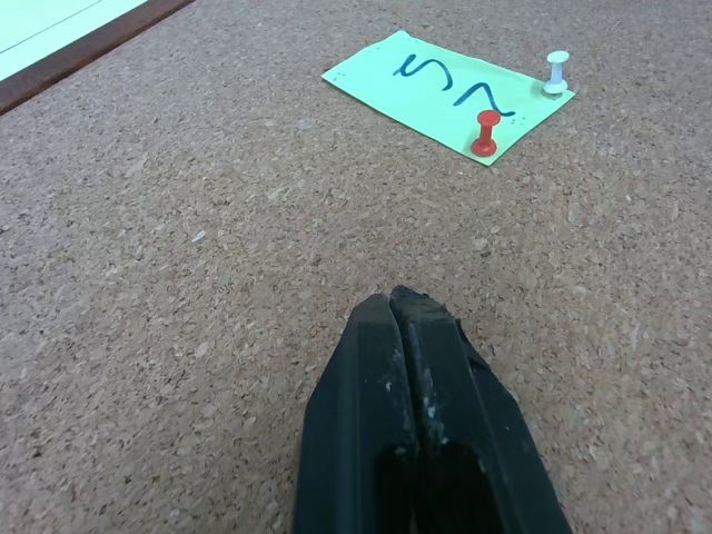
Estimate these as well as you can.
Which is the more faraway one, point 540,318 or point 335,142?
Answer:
point 335,142
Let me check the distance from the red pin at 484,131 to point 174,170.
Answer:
approx. 9.9 cm
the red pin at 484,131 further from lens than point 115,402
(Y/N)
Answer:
Y
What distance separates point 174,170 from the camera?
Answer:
approx. 14.1 cm
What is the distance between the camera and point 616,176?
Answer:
approx. 13.2 cm
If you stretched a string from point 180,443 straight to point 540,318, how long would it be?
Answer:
approx. 8.5 cm
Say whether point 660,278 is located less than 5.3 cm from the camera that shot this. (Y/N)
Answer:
N
